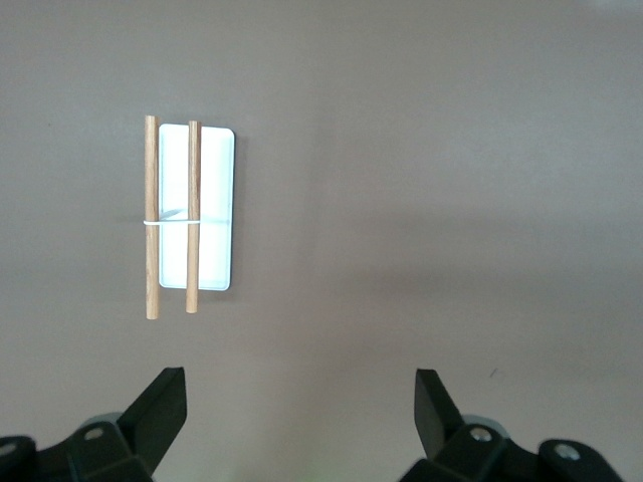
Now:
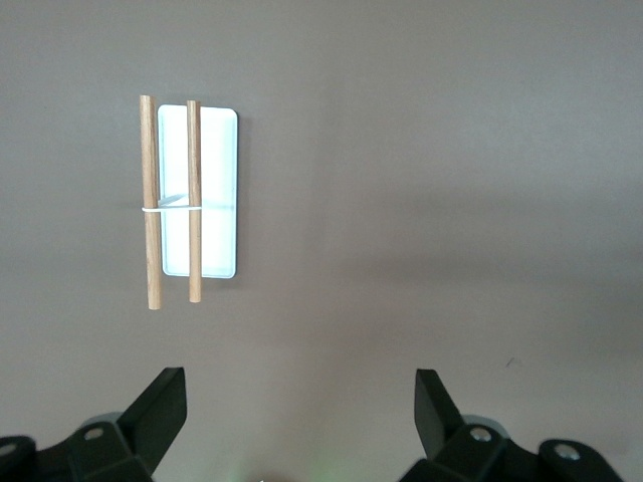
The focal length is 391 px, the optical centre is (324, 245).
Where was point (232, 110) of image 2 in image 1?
[230, 130]
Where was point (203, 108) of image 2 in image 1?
[204, 128]
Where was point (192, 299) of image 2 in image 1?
[189, 310]
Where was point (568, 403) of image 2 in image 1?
[550, 412]
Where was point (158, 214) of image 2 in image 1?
[157, 227]
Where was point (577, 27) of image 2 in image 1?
[549, 59]
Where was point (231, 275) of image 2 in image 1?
[226, 288]
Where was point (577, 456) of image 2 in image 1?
on the gripper
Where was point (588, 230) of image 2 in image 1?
[565, 246]
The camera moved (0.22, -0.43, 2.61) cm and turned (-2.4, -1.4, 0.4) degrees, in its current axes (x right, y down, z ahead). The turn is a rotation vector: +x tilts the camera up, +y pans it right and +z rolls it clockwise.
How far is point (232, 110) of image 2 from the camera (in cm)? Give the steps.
In image 1: (230, 130)
Lens distortion: small
Corrected for the turn = (230, 130) rotated by (2.4, 1.4, -0.4) degrees = (238, 113)
Parallax in x = 238 - 232 = 6 px, too small to triangulate
Estimated depth: about 53.0 cm
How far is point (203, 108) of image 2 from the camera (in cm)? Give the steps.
In image 1: (204, 128)
Lens distortion: small
Corrected for the turn = (204, 128) rotated by (2.4, 1.4, -0.4) degrees = (212, 112)
Parallax in x = 212 - 203 = 9 px, too small to triangulate
Estimated depth: about 53.1 cm
